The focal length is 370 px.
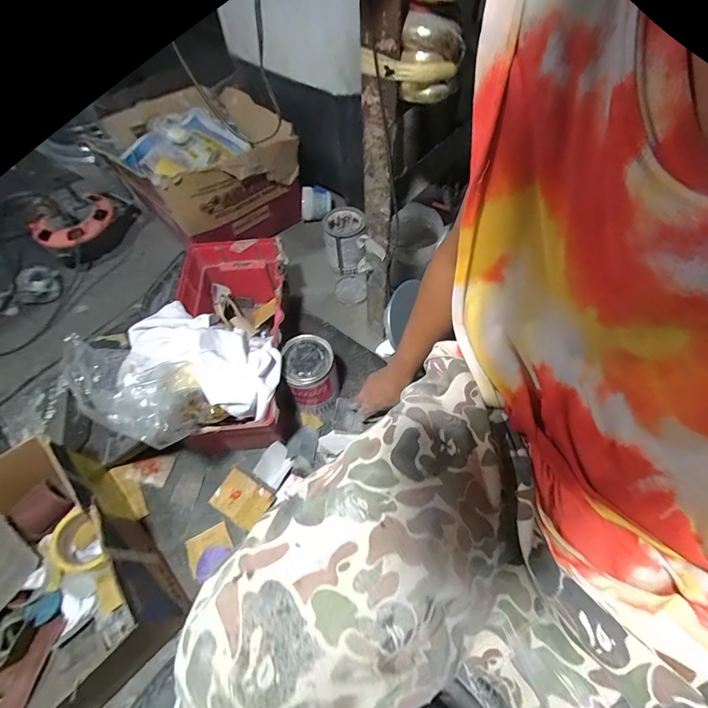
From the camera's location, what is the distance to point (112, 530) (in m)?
0.545

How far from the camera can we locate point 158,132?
34.47 inches

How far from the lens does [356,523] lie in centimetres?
24.3

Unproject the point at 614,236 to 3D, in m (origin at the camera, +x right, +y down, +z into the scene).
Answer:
(0.133, -0.060, 0.191)

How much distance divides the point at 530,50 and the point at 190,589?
2.473 ft

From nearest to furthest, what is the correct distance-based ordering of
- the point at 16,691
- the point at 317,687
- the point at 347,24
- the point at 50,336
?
1. the point at 317,687
2. the point at 16,691
3. the point at 347,24
4. the point at 50,336

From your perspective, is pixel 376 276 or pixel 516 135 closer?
pixel 516 135

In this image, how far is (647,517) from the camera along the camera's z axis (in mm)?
277

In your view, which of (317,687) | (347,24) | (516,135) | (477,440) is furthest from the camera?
(347,24)

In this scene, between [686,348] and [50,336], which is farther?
[50,336]

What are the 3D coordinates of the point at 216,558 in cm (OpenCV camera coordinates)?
(-22.6, 33.5, 61.1)

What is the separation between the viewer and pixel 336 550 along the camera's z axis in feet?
0.752

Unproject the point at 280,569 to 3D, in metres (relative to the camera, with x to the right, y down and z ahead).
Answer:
(-0.044, 0.127, 0.220)

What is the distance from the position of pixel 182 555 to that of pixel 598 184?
2.436 feet

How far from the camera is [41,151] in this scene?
4.463 feet

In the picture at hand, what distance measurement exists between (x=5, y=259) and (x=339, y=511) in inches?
49.00

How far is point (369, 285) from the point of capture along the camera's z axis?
723 millimetres

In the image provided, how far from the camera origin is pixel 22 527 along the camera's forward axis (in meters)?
0.597

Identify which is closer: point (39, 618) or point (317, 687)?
point (317, 687)

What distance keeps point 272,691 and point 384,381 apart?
0.459 metres

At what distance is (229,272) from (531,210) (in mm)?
698

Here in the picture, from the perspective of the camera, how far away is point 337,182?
3.111 ft

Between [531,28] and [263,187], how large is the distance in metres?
0.795
